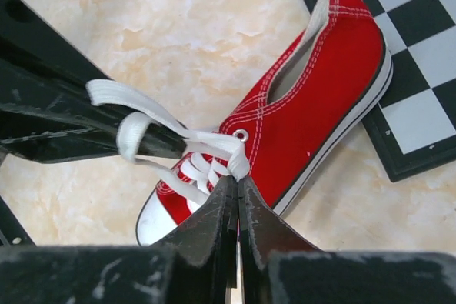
Question: Does the white shoelace seen at (108,91) fail to be farther from the lens than the shoe seen at (319,89)?
A. no
B. yes
Answer: B

Question: Of the two ends of the x-interval covering the shoe seen at (319,89) and the white shoelace seen at (108,91), which, left or right, is set by the white shoelace seen at (108,91)?
A. left
B. right
Answer: A

Question: Which direction, left or right, would the white shoelace seen at (108,91) need to go to end up on the other side of the shoe seen at (319,89) as seen by the camera?
A. left
B. right
Answer: B

